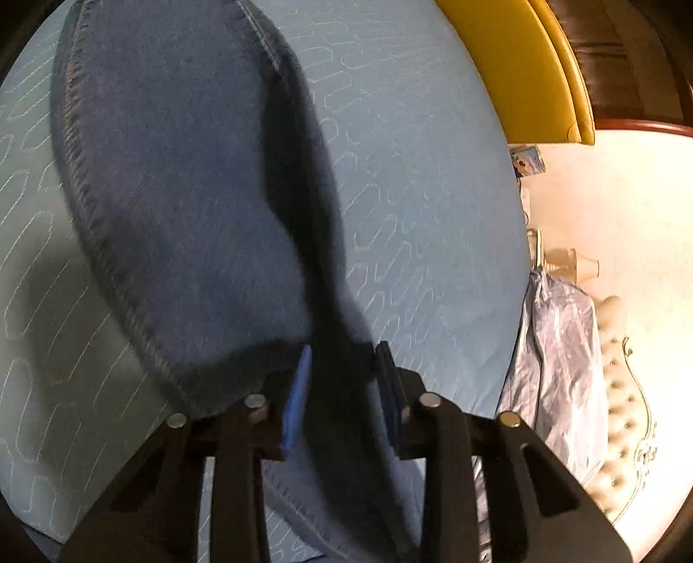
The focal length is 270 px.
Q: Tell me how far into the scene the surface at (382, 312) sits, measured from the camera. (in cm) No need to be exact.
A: 28
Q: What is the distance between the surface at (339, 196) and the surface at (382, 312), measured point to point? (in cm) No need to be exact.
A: 12
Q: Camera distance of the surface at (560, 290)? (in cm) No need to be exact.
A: 111
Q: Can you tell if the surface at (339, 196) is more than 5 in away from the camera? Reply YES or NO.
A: YES
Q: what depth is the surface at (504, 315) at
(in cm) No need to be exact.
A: 74
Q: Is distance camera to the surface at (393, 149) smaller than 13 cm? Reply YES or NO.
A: NO
